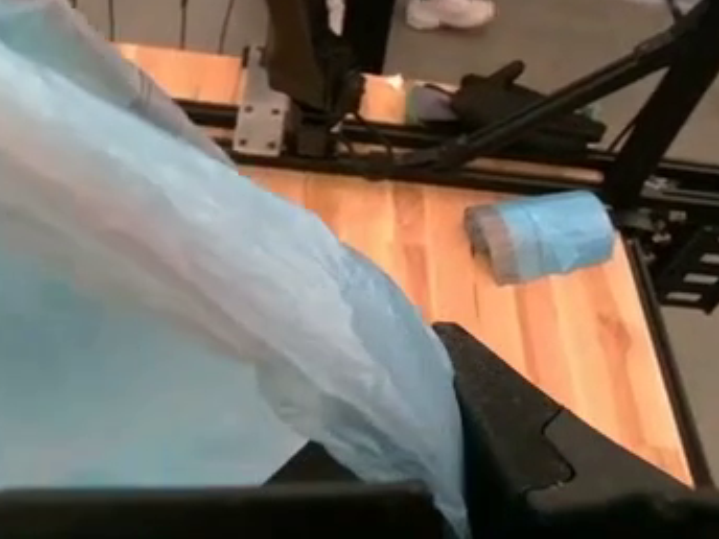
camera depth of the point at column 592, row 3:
250.6 cm
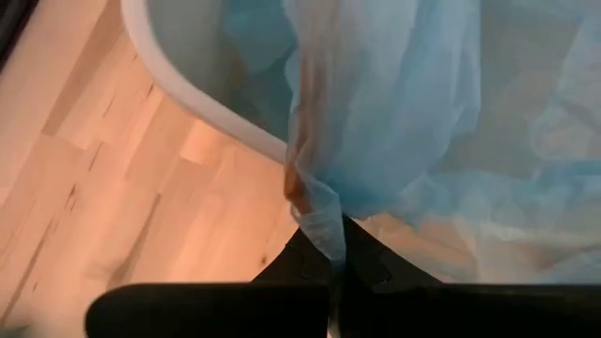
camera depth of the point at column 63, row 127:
31.0 cm
